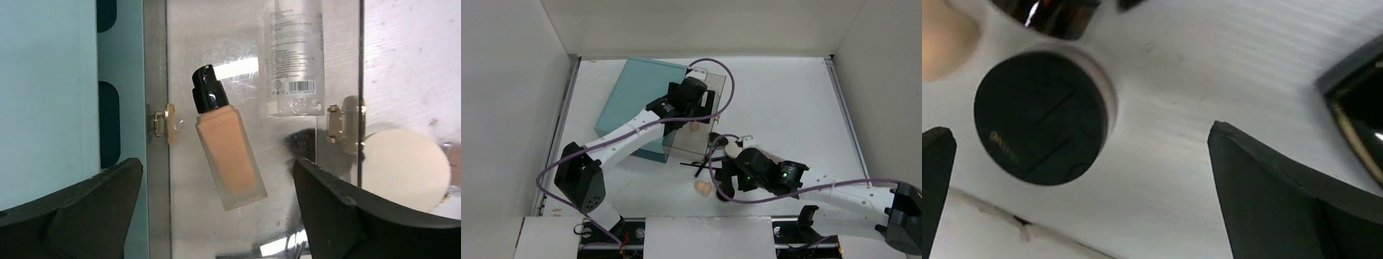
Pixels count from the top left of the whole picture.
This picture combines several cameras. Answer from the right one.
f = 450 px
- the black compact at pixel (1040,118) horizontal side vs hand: left
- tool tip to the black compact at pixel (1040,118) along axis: 3.1 cm
